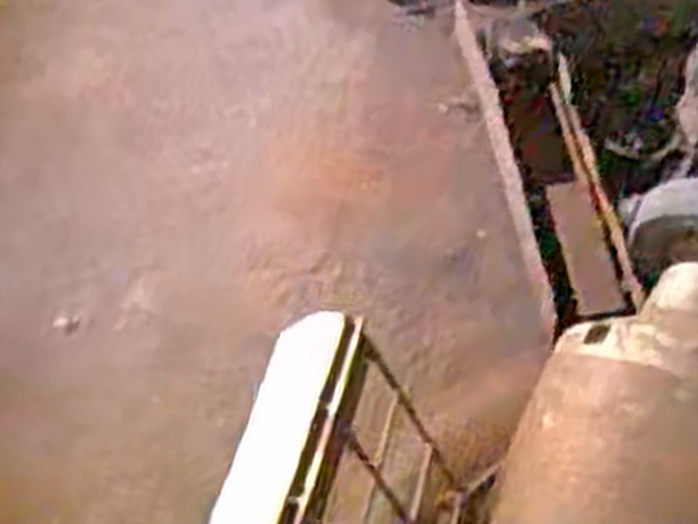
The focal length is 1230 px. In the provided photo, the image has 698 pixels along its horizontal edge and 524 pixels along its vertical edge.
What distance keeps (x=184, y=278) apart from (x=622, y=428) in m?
0.928

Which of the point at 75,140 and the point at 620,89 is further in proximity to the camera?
the point at 75,140

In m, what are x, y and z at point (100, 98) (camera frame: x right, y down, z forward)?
(-0.294, -0.196, 1.514)

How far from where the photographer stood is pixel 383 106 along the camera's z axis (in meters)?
1.475

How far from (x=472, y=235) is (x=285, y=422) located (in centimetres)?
73.1

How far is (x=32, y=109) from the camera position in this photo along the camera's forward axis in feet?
4.960

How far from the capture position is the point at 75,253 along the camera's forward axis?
59.13 inches

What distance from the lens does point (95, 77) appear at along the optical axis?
1512 millimetres

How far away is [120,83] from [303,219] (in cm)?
27.7

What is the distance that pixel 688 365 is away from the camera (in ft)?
2.024

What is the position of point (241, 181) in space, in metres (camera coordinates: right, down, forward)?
(-0.126, -0.097, 1.498)

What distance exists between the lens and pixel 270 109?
150.5cm

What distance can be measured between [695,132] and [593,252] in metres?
0.172

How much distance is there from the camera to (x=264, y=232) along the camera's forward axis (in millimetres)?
1479

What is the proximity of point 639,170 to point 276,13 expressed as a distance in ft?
1.601

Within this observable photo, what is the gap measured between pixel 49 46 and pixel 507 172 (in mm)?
567

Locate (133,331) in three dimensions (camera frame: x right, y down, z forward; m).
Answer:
(-0.242, 0.079, 1.441)

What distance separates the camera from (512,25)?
1.435 metres

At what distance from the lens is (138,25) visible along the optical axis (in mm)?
1508
